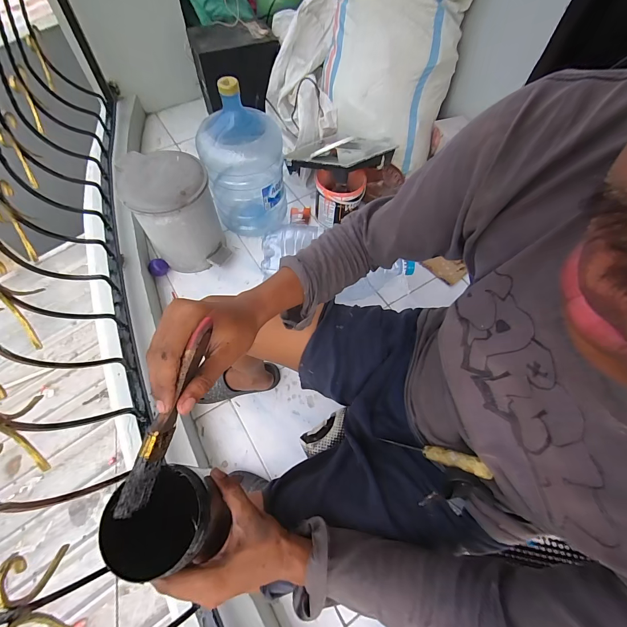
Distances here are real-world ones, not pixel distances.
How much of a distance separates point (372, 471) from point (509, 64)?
5.353 feet

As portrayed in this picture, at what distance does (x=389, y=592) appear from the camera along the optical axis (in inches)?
13.05

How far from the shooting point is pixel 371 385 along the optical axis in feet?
1.668

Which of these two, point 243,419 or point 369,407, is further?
point 243,419

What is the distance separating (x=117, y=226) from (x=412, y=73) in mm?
1183

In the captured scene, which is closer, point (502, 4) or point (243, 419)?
point (243, 419)

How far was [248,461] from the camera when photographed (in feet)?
2.878

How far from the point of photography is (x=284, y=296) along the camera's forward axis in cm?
37.4

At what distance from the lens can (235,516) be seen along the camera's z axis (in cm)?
33.7

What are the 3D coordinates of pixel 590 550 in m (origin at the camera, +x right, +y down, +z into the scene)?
(0.203, 0.174, 0.235)

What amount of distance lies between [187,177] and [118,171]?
22.8cm

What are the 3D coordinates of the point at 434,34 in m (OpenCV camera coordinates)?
(0.431, -0.998, 1.145)

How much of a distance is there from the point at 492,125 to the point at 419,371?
328 millimetres

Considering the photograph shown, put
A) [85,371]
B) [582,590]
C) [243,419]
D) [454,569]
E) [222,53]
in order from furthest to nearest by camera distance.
[85,371] → [222,53] → [243,419] → [454,569] → [582,590]

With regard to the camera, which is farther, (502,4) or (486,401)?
(502,4)

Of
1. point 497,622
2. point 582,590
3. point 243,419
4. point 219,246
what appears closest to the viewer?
point 582,590

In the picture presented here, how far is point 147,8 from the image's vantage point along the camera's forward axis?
1329 mm

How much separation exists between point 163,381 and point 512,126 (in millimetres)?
331

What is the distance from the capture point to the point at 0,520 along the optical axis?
69.32 inches

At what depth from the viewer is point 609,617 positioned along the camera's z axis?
0.747 feet

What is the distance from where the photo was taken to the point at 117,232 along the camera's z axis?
108.9 cm

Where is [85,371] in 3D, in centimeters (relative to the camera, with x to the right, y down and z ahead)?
(-153.5, 39.4, 215.8)

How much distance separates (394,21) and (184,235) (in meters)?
1.038
